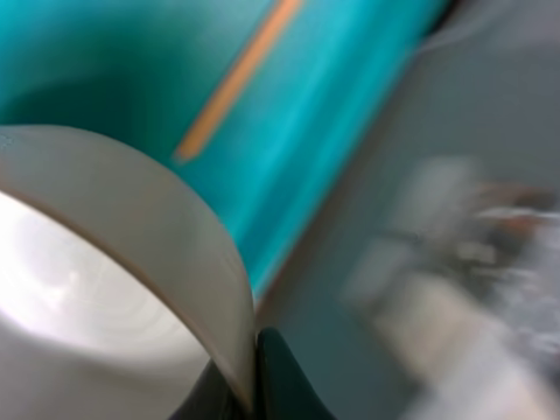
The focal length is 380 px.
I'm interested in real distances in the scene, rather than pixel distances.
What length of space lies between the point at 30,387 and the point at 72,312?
2.9cm

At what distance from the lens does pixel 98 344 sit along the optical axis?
13.7cm

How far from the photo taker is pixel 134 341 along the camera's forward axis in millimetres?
136

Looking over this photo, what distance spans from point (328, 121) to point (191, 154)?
5.3 cm

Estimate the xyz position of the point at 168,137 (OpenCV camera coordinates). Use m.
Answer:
(-0.041, -0.027, 0.136)

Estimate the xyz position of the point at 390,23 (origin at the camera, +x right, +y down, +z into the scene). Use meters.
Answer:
(0.038, -0.065, 0.135)

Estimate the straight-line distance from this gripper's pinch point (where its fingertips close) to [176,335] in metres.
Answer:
0.048

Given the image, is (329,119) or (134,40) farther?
(329,119)

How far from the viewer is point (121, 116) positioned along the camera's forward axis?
0.130 m

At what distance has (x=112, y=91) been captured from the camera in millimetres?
126

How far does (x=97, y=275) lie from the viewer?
127 millimetres

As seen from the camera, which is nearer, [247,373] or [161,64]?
[247,373]

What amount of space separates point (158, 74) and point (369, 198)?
96mm

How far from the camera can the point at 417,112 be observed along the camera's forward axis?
148mm

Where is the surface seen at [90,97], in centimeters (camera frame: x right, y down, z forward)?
(-6.5, -3.9, 12.5)

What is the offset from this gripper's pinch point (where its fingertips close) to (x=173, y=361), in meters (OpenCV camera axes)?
(-0.031, 0.020, 0.039)

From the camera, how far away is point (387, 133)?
0.151 m

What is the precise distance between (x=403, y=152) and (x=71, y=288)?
0.135 m

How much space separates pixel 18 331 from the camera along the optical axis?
0.424 feet

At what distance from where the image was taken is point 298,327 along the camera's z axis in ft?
0.595

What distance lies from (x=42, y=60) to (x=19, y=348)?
101 millimetres

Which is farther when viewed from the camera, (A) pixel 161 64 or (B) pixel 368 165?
(B) pixel 368 165

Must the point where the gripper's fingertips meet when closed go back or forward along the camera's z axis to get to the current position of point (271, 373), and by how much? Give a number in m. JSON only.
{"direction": "back", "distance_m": 0.026}

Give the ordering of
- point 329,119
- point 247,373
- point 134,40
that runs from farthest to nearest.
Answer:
point 329,119
point 134,40
point 247,373

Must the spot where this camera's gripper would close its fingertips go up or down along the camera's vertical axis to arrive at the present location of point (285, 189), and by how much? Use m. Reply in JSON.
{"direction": "up", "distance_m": 0.043}

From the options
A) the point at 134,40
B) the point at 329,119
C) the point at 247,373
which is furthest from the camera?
the point at 329,119

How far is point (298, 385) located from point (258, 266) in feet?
0.333
